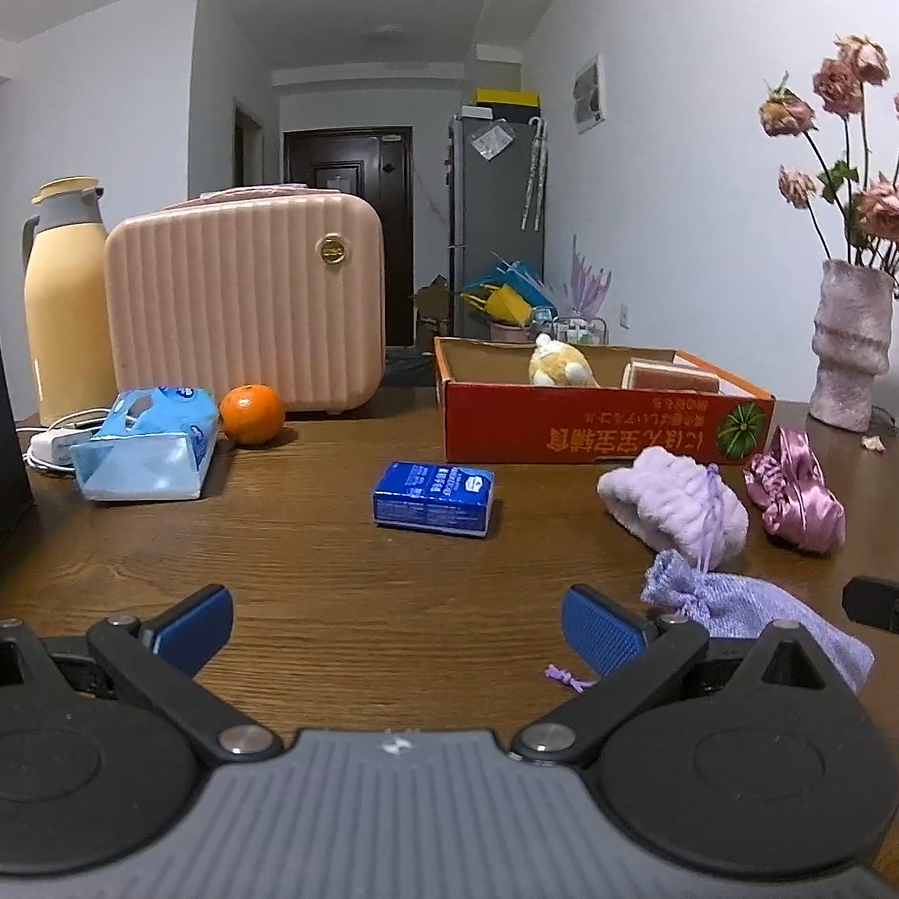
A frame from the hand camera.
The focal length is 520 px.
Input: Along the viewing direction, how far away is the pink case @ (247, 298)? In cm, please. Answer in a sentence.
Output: The range from the camera to the pink case @ (247, 298) is 48.6 cm.
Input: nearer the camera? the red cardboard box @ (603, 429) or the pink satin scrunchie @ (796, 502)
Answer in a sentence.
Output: Of the red cardboard box @ (603, 429) and the pink satin scrunchie @ (796, 502), nearest the camera position is the pink satin scrunchie.
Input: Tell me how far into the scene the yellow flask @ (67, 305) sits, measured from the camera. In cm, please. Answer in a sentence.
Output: The range from the camera to the yellow flask @ (67, 305) is 48.9 cm.
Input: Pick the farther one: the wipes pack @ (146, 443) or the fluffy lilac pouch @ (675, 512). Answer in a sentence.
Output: For the wipes pack @ (146, 443) versus the fluffy lilac pouch @ (675, 512), the deeper object is the wipes pack.
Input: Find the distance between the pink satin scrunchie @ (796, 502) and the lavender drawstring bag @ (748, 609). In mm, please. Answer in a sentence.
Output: The vector from the pink satin scrunchie @ (796, 502) to the lavender drawstring bag @ (748, 609) has a length of 153 mm.
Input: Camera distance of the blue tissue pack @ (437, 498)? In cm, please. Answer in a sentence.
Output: The blue tissue pack @ (437, 498) lies at roughly 32.1 cm from the camera.
